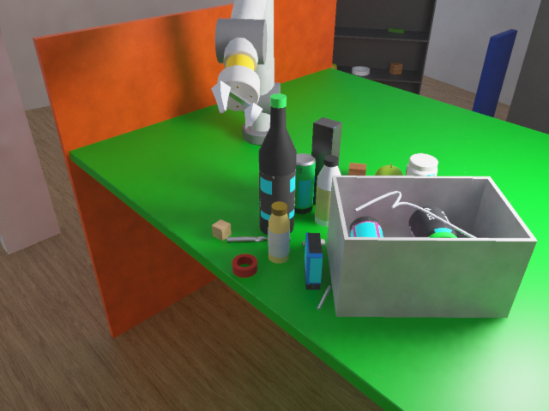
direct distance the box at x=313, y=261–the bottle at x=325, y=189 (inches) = 8.2
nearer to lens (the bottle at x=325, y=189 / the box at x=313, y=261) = box
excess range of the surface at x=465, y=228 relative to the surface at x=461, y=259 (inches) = 8.1
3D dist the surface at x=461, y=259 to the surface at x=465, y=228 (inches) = 8.9
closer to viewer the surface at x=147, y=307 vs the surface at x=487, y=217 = surface at x=487, y=217
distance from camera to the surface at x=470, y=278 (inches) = 31.2
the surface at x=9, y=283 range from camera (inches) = 79.6
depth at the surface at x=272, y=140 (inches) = 36.5
